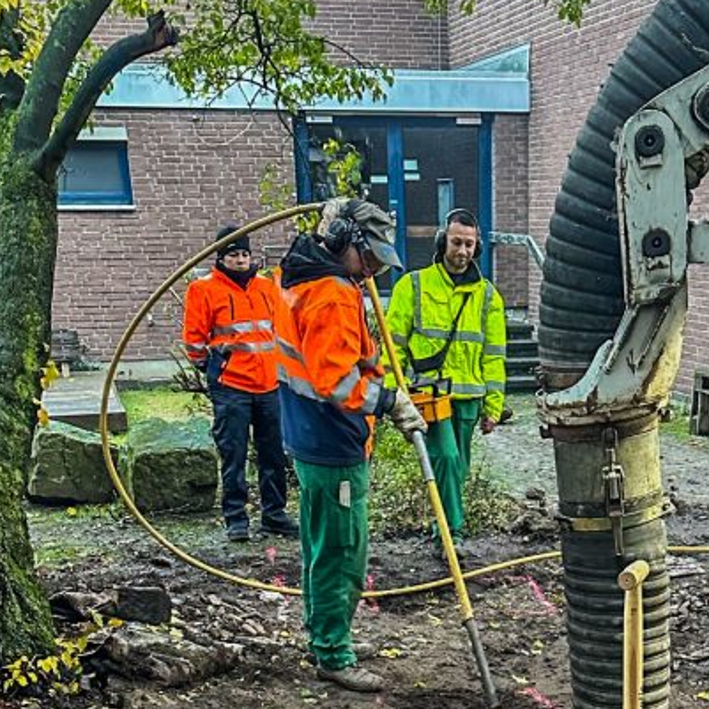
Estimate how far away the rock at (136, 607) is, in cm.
523.8
